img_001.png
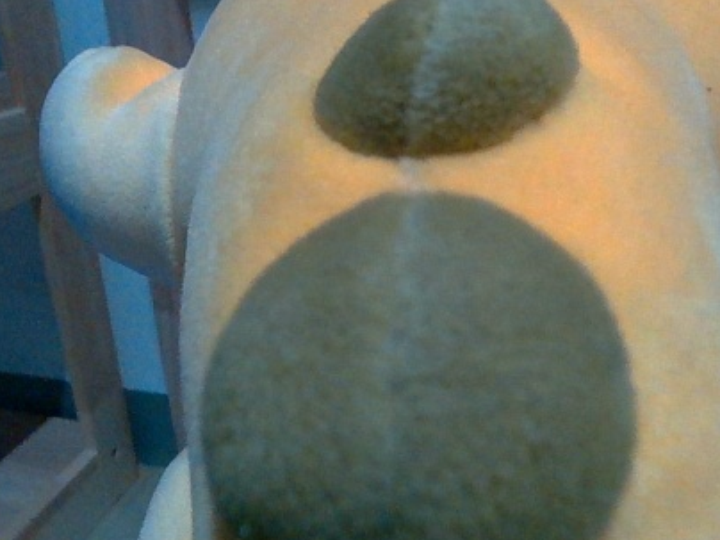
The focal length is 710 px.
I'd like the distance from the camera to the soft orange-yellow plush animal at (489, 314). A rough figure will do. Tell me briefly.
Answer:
6 centimeters from the camera.
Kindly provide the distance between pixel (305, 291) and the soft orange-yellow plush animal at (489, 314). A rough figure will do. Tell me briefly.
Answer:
Around 2 centimeters.
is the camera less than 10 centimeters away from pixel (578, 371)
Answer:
yes
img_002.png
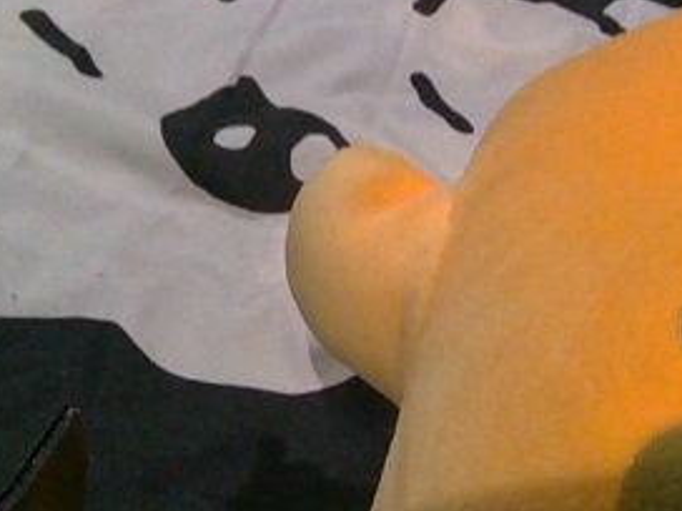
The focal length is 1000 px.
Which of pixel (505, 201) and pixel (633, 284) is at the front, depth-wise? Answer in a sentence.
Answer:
It looks like pixel (633, 284) is nearer.
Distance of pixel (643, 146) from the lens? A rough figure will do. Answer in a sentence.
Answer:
The depth is 15 centimeters.
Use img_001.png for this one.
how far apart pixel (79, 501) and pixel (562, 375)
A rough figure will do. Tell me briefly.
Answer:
Approximately 84 centimeters.
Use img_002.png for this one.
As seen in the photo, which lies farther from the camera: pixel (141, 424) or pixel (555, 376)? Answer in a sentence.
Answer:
Pixel (141, 424) is more distant.
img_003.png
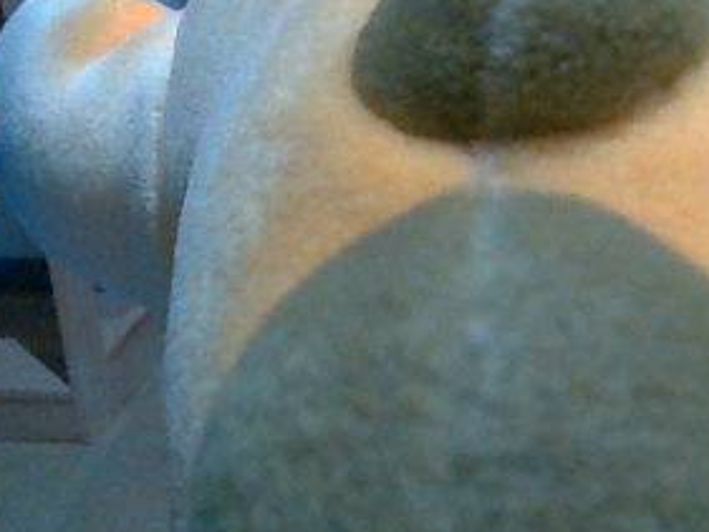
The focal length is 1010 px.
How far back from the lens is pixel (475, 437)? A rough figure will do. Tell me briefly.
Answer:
Estimated at 7 centimeters.
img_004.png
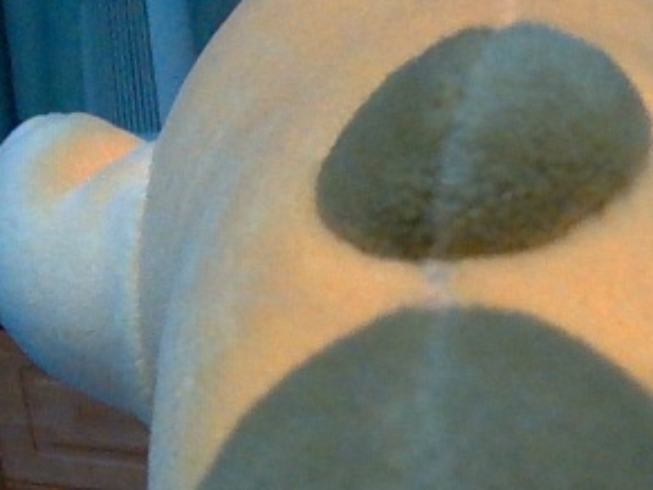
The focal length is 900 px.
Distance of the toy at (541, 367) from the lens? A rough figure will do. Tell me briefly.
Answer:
Approximately 7 centimeters.
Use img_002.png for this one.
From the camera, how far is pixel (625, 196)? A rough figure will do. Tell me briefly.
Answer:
Roughly 14 centimeters.
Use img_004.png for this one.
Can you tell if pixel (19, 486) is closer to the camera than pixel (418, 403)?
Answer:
no
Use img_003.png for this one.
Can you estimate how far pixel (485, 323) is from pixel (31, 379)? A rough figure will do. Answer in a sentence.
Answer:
I get 115 centimeters.
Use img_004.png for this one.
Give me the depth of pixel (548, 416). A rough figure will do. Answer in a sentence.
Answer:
Its depth is about 7 centimeters.
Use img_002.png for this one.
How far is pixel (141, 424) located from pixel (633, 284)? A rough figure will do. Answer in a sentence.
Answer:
That's roughly 15 centimeters.
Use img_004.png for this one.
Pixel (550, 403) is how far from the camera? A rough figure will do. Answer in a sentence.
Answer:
Pixel (550, 403) sits about 7 centimeters away.
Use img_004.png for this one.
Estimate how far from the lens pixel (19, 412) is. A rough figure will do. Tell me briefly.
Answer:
88 centimeters, roughly.
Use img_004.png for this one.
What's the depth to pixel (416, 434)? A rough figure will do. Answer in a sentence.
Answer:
I'd say 7 centimeters.
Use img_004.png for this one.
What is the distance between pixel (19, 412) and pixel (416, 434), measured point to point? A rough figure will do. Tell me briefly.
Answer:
Roughly 87 centimeters in a straight line.
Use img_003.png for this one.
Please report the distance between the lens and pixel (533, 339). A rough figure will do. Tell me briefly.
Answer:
About 7 centimeters.
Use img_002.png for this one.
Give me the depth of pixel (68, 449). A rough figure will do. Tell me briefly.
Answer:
Somewhere near 10 centimeters.
